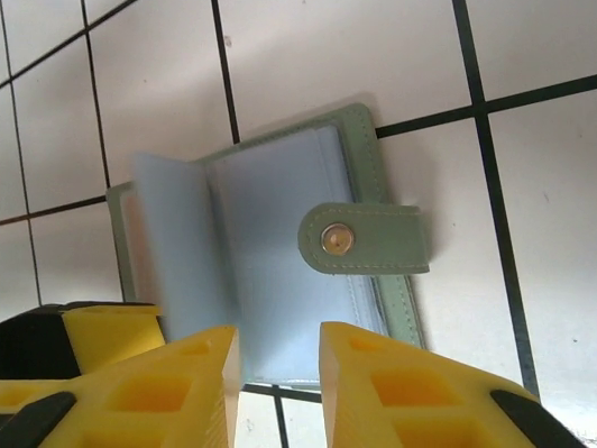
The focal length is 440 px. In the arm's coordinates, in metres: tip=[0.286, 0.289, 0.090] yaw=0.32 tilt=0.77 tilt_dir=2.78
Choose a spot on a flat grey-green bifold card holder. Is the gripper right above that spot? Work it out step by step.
Flat grey-green bifold card holder: pixel (383, 246)
Going straight down, the gripper lands at: (406, 280)
Gap right in the picture: about -0.003 m
Gap up in the picture: about 0.014 m
Picture right, in the arm's axes = (cos(yaw), sin(yaw)) = (cos(0.32), sin(0.32)) = (0.949, 0.315)
Picture up, in the arm's axes = (-sin(yaw), cos(yaw)) = (-0.315, 0.949)
Move = gap right * picture right + gap up * picture up = -0.003 * (0.949, 0.315) + 0.014 * (-0.315, 0.949) = (-0.007, 0.012) m
Goal = tip + move = (0.286, 0.289) + (-0.007, 0.012) = (0.279, 0.301) m
Distance to move = sqrt((-0.007)^2 + 0.012^2) = 0.014 m
Lined up (within 0.02 m)? 0.014 < 0.02, so yes
